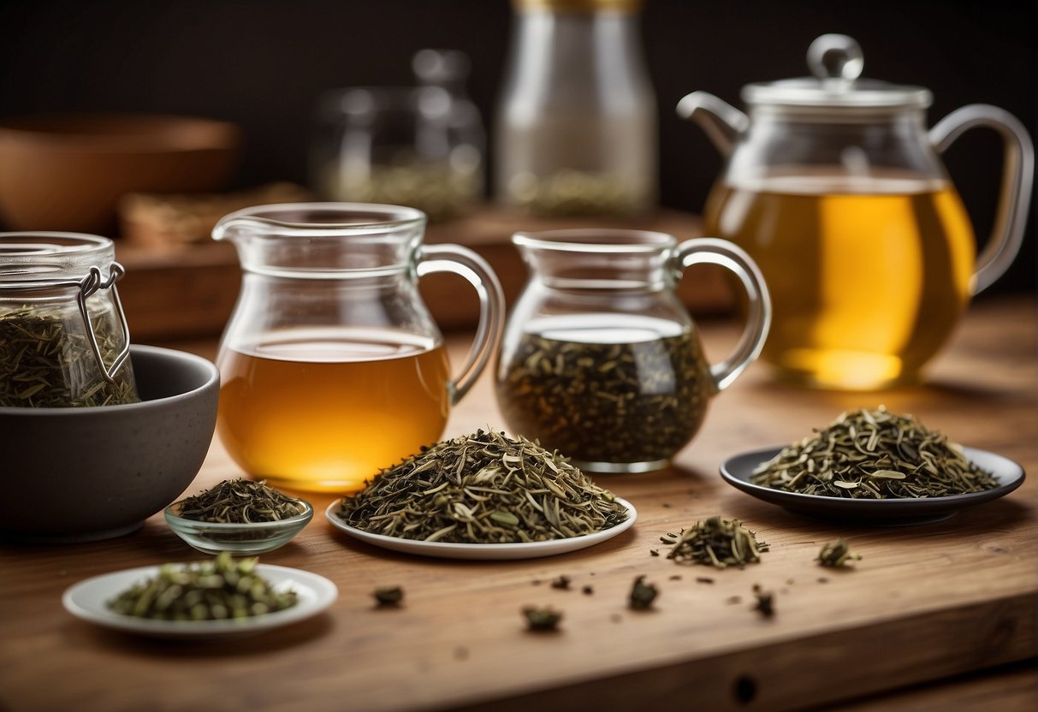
Question: How wide does the hand have to open to take the blurred glass jar in background near <403, 141>?
Answer: 9.2cm.

Question: Estimate the distance between the camera and the blurred glass jar in background near <403, 141>.
Answer: 141.3cm.

Question: For this image, determine the depth of the dark ceramic dish with tea leaves near <874, 507>.
Answer: 85.4cm.

Question: From the image, estimate how long the white plate of loose tea leaves near <483, 550> really is.
Answer: 11.6cm.

Question: So how long's the dark ceramic dish with tea leaves near <874, 507>?
Answer: 12.2cm.

Question: Find the depth of the glass teapot lid.
Answer: 109.7cm.

Question: What is the real-world size of the glass teapot lid at its longest?
Answer: 9.8cm.

